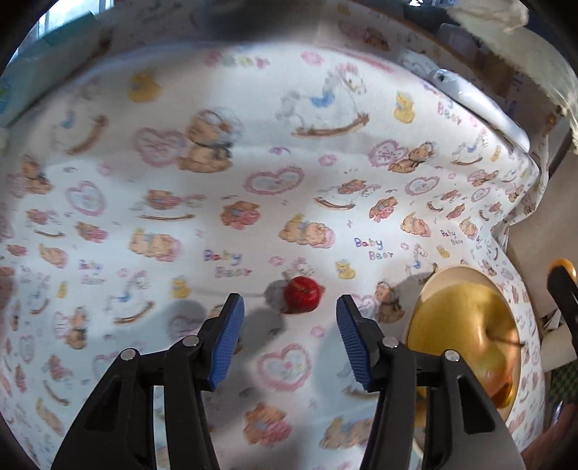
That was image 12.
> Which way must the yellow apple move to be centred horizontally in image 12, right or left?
left
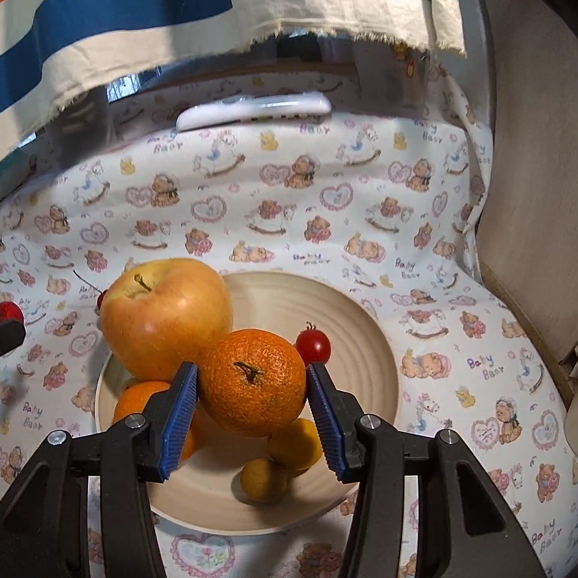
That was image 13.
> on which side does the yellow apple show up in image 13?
left
